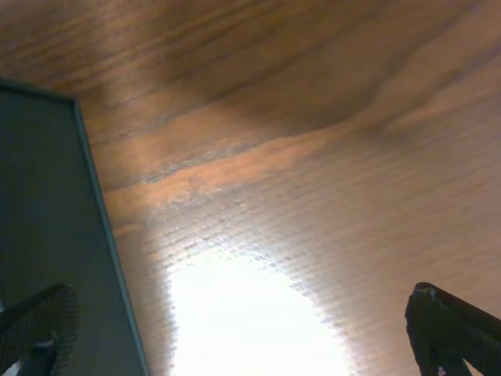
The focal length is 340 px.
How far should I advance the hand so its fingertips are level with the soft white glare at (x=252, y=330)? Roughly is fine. 3 inches
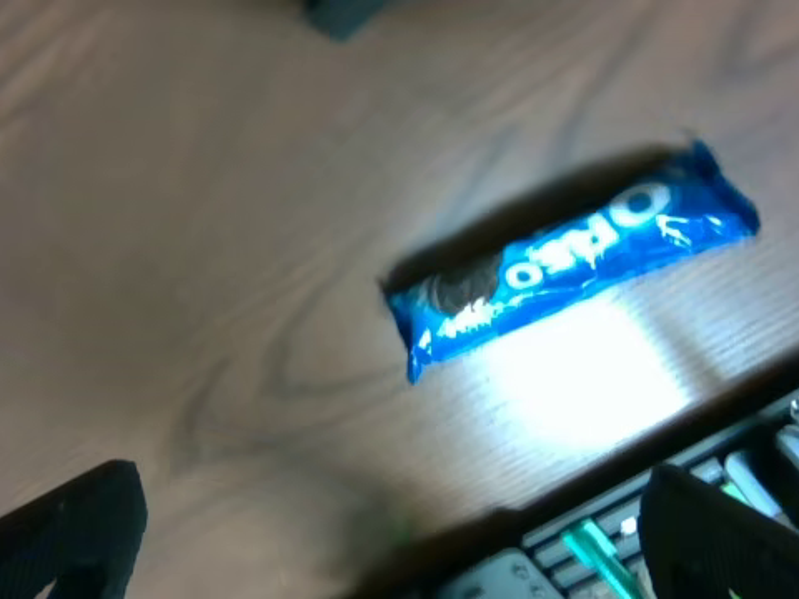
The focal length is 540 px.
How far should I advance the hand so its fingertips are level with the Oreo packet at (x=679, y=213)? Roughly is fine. 7 inches
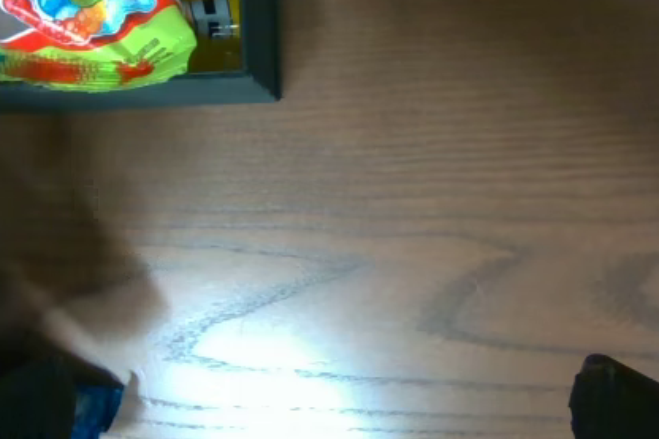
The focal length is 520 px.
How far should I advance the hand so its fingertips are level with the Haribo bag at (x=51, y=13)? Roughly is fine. 4 inches
